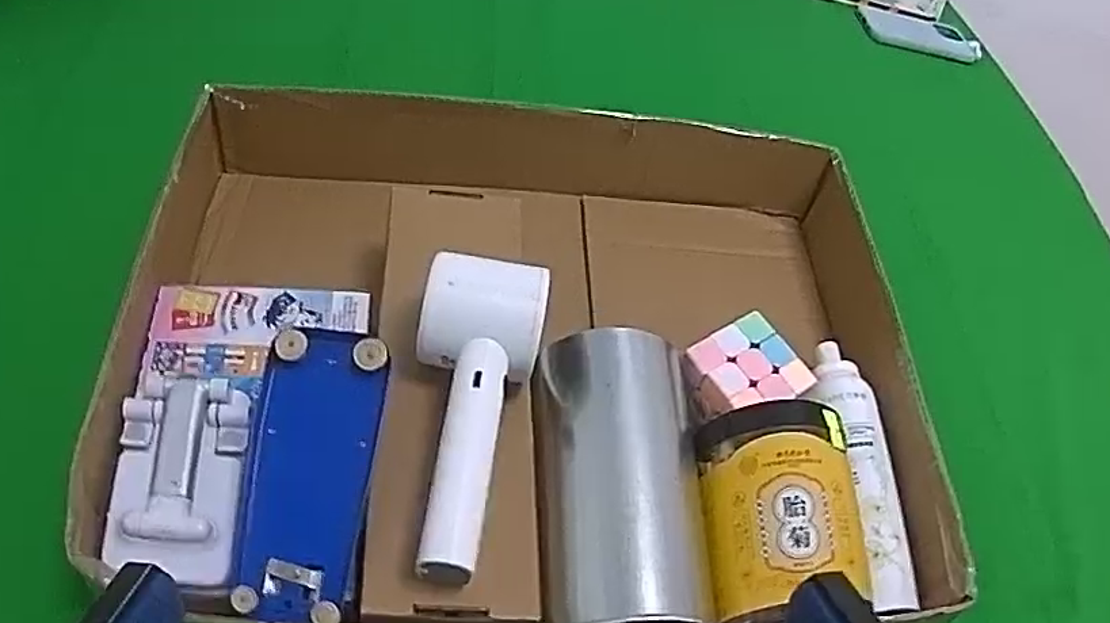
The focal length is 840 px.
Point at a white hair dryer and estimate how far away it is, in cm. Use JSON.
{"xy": [476, 393], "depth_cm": 36.2}
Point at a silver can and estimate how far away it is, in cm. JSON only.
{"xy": [618, 474], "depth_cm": 36.5}
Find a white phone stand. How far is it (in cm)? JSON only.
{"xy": [171, 474], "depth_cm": 38.5}
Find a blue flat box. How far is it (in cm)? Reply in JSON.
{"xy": [309, 461], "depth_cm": 36.7}
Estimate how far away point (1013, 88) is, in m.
0.793
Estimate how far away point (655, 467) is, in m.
0.364
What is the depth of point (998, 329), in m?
0.557
